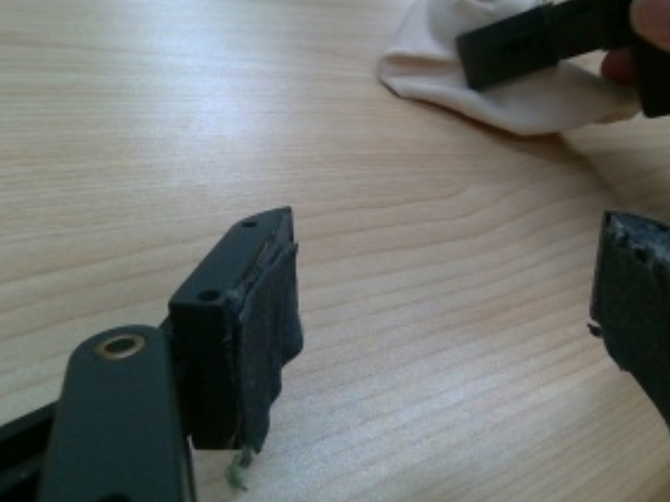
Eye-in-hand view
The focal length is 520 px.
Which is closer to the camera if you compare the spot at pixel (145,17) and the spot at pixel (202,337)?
The spot at pixel (202,337)
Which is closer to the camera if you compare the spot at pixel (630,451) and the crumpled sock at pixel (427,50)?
The spot at pixel (630,451)
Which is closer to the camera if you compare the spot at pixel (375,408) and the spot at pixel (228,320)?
The spot at pixel (228,320)
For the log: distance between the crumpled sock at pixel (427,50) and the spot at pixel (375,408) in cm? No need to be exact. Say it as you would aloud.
Fifteen centimetres
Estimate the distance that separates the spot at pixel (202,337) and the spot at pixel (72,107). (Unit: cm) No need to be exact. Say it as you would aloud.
Thirteen centimetres
